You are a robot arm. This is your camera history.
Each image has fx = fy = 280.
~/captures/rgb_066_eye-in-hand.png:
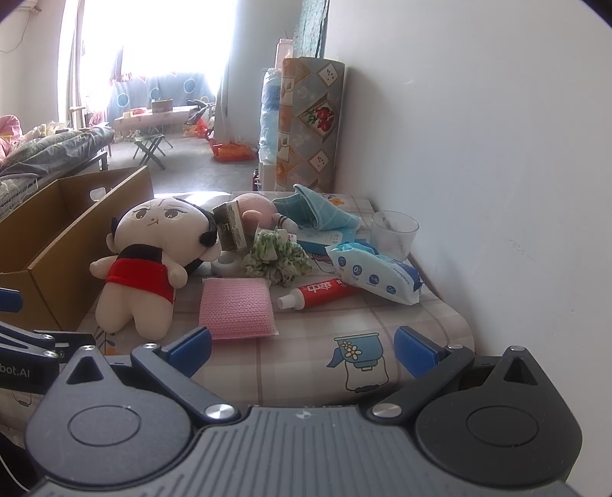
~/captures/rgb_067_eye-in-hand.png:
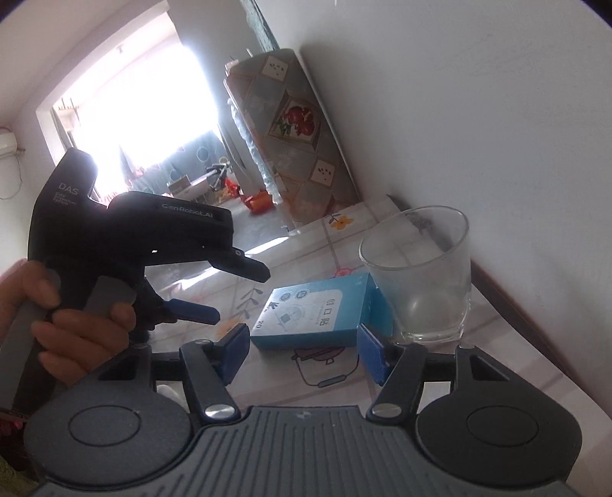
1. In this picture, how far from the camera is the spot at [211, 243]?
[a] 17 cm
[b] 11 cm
[a]
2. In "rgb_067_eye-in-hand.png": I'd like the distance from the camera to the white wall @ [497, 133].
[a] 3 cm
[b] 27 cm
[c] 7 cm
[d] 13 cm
[d]
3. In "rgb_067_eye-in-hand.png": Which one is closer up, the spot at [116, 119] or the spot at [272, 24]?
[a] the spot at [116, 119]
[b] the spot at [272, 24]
[b]
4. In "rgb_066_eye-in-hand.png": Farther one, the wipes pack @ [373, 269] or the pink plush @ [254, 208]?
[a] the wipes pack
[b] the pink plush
[b]
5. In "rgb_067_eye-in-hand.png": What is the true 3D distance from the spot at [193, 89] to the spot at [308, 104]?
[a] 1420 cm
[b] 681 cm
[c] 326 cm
[c]
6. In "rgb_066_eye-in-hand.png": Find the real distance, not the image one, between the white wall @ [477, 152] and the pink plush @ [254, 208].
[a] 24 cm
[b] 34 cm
[b]
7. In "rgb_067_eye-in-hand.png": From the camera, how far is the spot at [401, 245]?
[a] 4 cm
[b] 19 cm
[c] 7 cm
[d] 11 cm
[b]
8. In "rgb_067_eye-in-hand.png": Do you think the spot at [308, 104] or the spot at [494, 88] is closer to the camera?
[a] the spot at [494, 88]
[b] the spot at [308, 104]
[a]
